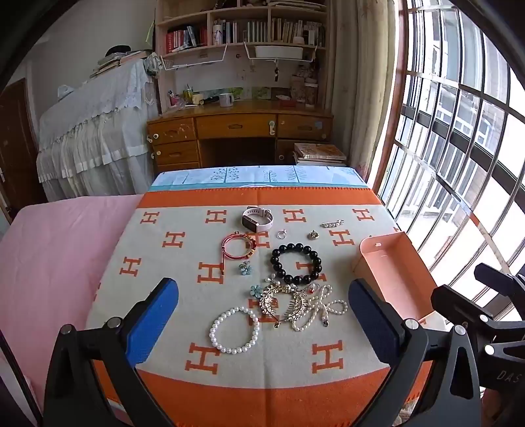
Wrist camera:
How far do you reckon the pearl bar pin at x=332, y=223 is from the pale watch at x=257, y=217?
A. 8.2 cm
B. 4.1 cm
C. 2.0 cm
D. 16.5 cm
D.

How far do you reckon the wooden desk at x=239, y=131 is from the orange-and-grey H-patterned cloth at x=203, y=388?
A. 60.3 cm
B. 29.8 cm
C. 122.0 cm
C.

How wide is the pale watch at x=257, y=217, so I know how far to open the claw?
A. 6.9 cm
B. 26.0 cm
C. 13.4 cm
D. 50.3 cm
A.

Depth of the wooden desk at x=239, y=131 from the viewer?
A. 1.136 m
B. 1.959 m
A.

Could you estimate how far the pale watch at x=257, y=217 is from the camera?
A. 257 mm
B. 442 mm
B.

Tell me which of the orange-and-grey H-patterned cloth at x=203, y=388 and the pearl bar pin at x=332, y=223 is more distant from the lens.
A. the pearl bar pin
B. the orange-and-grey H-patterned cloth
A.

